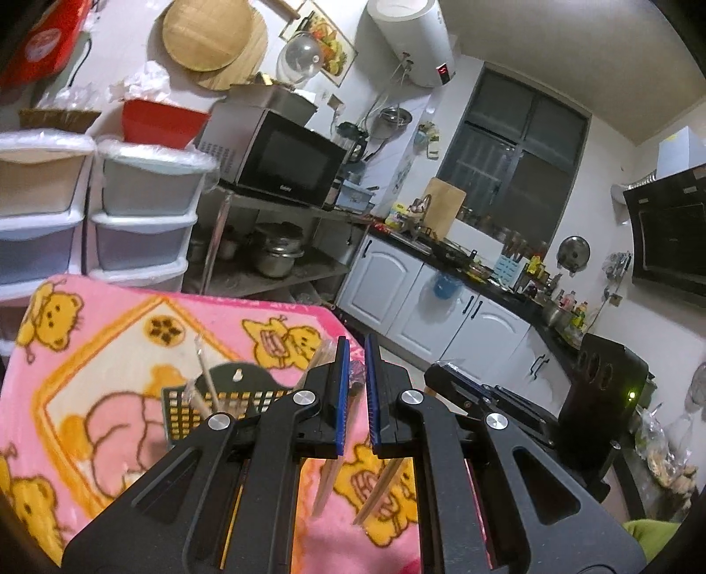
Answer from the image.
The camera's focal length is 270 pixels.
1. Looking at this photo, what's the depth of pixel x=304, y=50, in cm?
~89.3 cm
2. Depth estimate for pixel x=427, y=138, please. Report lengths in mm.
~1960 mm
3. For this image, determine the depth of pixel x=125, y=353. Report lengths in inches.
~12.9 in
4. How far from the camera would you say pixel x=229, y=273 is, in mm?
~1030 mm
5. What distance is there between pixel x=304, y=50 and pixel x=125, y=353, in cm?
~130.9 cm
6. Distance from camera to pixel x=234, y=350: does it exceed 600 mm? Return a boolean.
false
